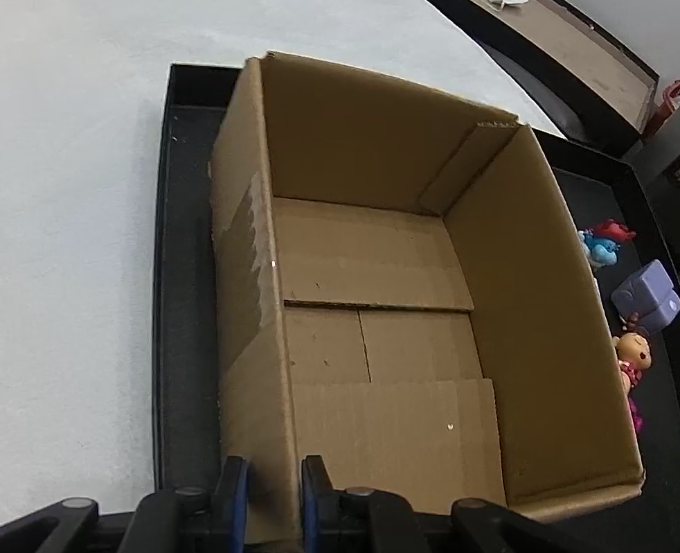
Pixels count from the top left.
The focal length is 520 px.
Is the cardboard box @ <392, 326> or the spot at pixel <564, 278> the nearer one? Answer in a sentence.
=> Out of the cardboard box @ <392, 326> and the spot at pixel <564, 278>, closest to the camera is the spot at pixel <564, 278>.
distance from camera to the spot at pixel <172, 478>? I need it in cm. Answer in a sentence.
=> The spot at pixel <172, 478> sits 20.4 cm from the camera.
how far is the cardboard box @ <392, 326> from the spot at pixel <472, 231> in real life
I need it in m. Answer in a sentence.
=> The distance from the spot at pixel <472, 231> to the cardboard box @ <392, 326> is 0.077 m.
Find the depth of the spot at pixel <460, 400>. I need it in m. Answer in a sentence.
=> The camera is separated from the spot at pixel <460, 400> by 0.256 m.
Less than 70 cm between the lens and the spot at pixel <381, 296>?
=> Yes.
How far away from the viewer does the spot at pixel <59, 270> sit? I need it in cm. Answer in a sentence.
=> The spot at pixel <59, 270> is at a depth of 23.7 cm.
